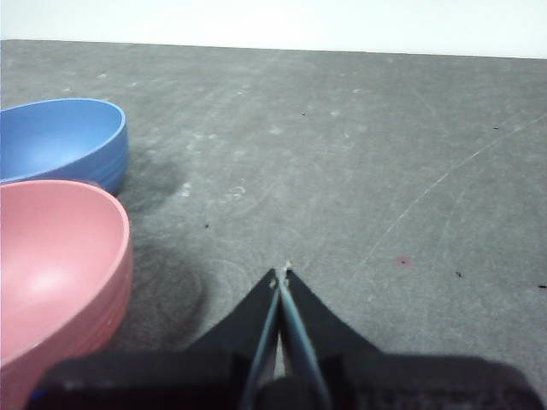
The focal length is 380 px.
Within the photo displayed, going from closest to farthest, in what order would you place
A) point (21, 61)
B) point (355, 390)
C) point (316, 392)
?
point (355, 390) < point (316, 392) < point (21, 61)

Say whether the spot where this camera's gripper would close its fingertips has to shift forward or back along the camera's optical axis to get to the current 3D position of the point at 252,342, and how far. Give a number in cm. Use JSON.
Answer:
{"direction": "back", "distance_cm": 5.1}

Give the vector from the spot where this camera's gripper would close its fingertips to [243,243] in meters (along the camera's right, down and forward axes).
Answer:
(-0.030, 0.006, 0.176)

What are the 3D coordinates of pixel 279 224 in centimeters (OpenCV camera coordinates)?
(0.0, 1.7, 32.8)

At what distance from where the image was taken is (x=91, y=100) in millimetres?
366

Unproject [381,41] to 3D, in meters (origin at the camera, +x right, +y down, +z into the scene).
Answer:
(0.188, -0.302, 0.719)

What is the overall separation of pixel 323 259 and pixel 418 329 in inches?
3.25

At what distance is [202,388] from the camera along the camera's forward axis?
5.3 centimetres

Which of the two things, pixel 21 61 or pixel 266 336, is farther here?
pixel 21 61

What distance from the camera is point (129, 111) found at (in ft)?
1.765

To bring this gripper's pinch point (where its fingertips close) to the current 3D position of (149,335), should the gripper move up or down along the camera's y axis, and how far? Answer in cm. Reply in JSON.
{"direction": "down", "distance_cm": 5.8}

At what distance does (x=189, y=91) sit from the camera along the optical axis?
0.593m

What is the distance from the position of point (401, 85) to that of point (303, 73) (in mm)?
160

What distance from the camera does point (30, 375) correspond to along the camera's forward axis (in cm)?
14.7

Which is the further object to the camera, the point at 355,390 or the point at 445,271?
the point at 445,271

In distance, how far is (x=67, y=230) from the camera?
263 mm

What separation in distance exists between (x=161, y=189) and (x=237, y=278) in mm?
147

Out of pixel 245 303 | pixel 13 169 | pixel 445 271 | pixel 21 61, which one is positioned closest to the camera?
pixel 245 303

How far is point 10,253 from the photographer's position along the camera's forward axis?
26.2cm

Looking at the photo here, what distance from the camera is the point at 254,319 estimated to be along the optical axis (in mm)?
93

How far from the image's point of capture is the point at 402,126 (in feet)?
1.528

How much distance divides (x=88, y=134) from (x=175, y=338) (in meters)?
0.238

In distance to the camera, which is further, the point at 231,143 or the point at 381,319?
the point at 231,143

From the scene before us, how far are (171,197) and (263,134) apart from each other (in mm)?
151

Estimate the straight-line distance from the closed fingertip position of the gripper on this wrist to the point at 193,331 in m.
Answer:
0.137

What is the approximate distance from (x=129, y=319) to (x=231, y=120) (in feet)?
1.015

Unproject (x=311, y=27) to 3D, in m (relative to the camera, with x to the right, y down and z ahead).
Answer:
(0.060, -0.337, 0.739)
